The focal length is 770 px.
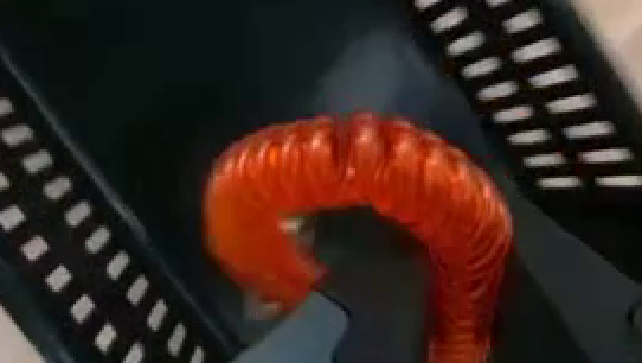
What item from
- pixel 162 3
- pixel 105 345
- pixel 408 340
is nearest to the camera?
pixel 408 340

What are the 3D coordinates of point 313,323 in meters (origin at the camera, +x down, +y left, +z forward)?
(0.012, 0.000, 0.069)

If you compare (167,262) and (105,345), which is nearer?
(105,345)

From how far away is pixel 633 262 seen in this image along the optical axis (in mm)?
163

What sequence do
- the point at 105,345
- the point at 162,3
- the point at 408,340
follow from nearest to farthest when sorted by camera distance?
1. the point at 408,340
2. the point at 105,345
3. the point at 162,3

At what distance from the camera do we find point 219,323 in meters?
0.192

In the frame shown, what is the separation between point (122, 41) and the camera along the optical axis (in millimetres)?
183

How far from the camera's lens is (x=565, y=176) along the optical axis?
0.593 ft

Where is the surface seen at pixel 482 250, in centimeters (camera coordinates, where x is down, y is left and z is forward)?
(0.8, -1.9, 8.8)

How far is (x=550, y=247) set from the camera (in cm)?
8.5

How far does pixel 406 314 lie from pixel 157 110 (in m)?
0.127

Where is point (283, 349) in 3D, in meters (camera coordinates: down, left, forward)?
(0.014, 0.003, 0.066)

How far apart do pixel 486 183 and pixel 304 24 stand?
0.110 metres

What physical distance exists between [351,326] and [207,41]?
0.425 feet

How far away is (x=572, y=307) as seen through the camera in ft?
0.234

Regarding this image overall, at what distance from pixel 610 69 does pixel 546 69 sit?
0.016 meters

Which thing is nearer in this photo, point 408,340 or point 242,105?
point 408,340

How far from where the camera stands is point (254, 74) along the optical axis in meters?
0.188

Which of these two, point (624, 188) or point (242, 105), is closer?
point (624, 188)

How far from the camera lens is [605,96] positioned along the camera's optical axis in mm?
150

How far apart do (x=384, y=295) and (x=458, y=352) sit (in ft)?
0.086

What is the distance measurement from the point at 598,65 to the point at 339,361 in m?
0.106

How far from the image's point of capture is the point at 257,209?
94 millimetres
